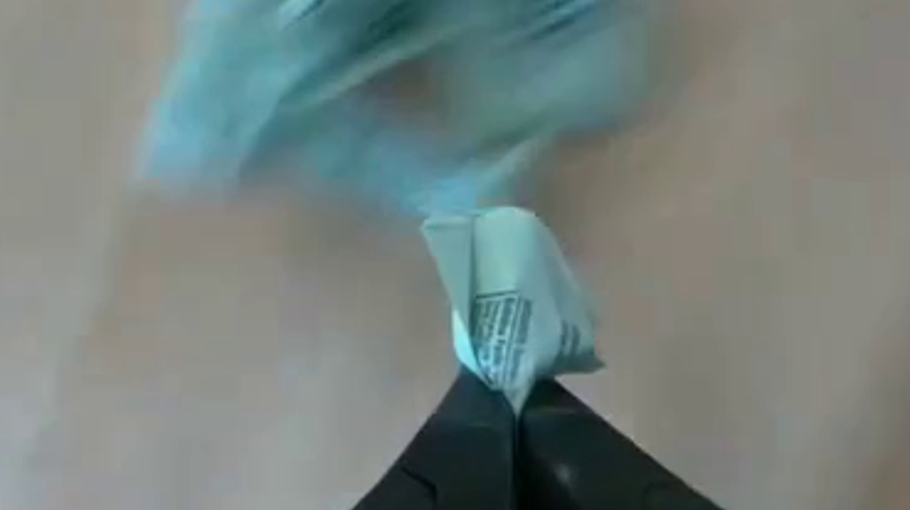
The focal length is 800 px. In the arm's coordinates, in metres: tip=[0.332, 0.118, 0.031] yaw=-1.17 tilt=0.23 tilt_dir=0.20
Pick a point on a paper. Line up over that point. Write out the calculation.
Paper: at (516, 294)
Going straight down, the gripper lands at: (495, 367)
Error right in the image: about -0.001 m
Error up in the image: about 0.017 m
Image right, in the arm's axes = (cos(yaw), sin(yaw)) = (cos(-1.17), sin(-1.17)) = (0.390, -0.921)
Image up, in the arm's axes = (-sin(yaw), cos(yaw)) = (0.921, 0.390)
Move = error right * image right + error up * image up = -0.001 * (0.390, -0.921) + 0.017 * (0.921, 0.390) = (0.015, 0.008) m
Target = tip + move = (0.332, 0.118) + (0.015, 0.008) = (0.347, 0.126) m
Distance to move = sqrt(0.015^2 + 0.008^2) = 0.017 m
Already lined up (within 0.02 m)? 0.017 < 0.02, so yes
